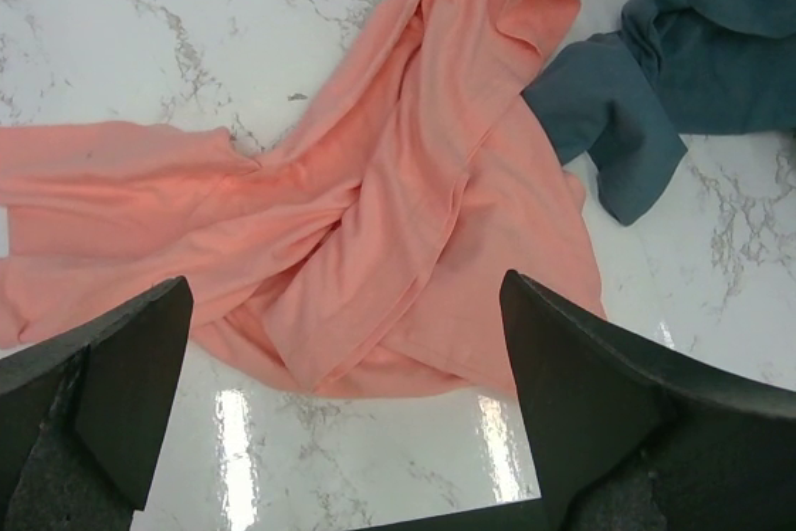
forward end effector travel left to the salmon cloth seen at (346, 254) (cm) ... 14
